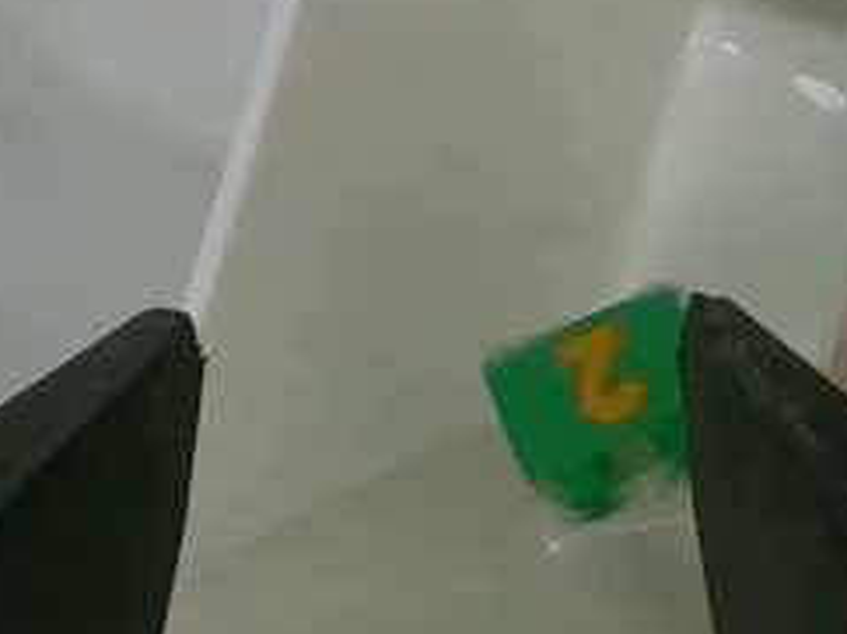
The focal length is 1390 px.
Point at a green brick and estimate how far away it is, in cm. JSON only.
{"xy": [586, 390], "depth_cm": 23.1}
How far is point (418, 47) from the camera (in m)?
0.22
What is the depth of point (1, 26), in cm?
41.8
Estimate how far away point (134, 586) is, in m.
0.12
